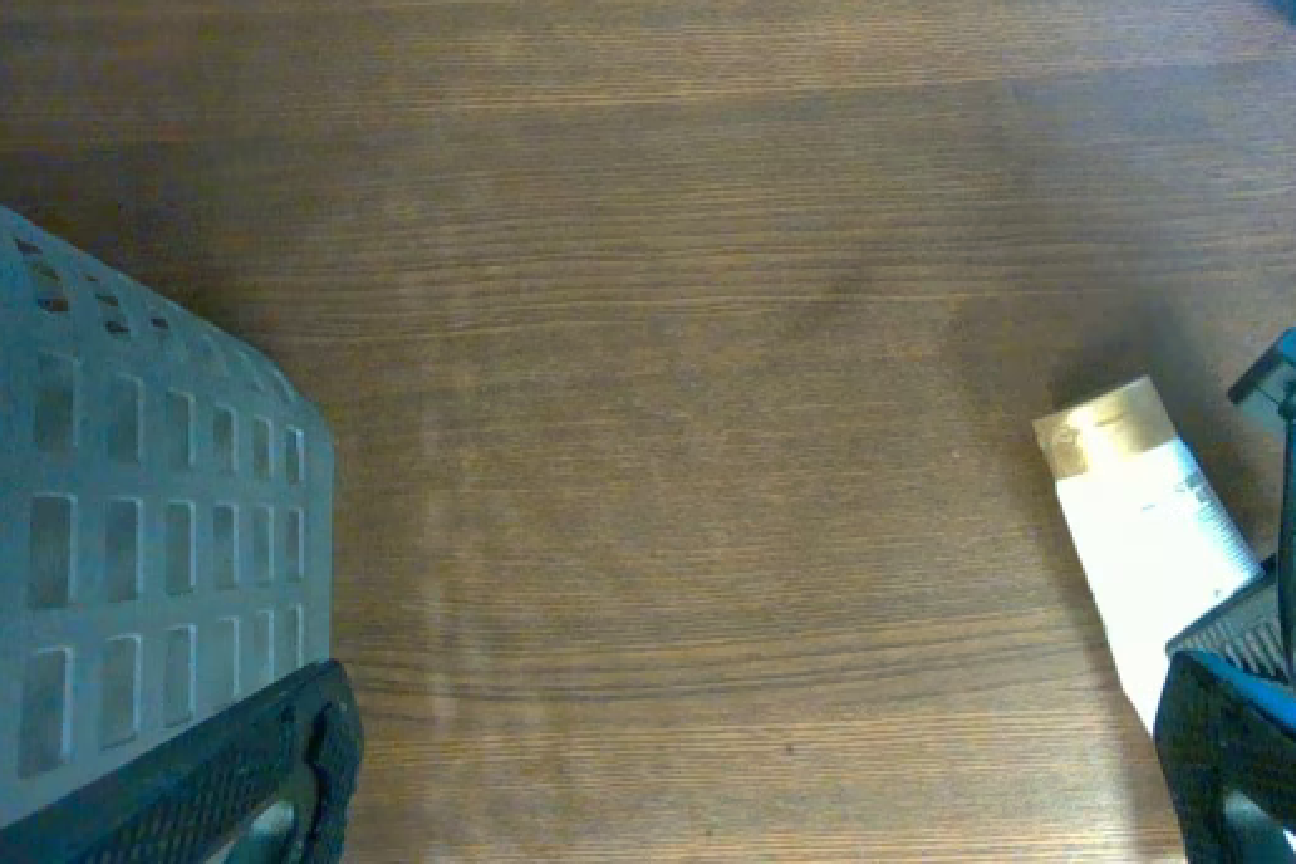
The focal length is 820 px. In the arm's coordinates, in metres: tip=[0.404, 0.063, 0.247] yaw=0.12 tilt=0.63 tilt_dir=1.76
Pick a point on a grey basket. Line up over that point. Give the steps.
Grey basket: at (144, 440)
Spot straight below the gripper: (792, 597)
Error right in the picture ≈ -0.175 m
Error up in the picture ≈ 0.047 m
Picture right, in the arm's axes = (cos(yaw), sin(yaw)) = (cos(0.12), sin(0.12)) = (0.993, 0.120)
Picture up, in the arm's axes = (-sin(yaw), cos(yaw)) = (-0.120, 0.993)
Move = error right · picture right + error up · picture up = -0.175 · (0.993, 0.120) + 0.047 · (-0.120, 0.993) = (-0.179, 0.026) m
Goal = tip + move = (0.404, 0.063) + (-0.179, 0.026) = (0.225, 0.089) m
Length of the move = √((-0.179)² + 0.026²) = 0.181 m
Lined up already (within 0.02 m)? 0.181 ≥ 0.02, so no
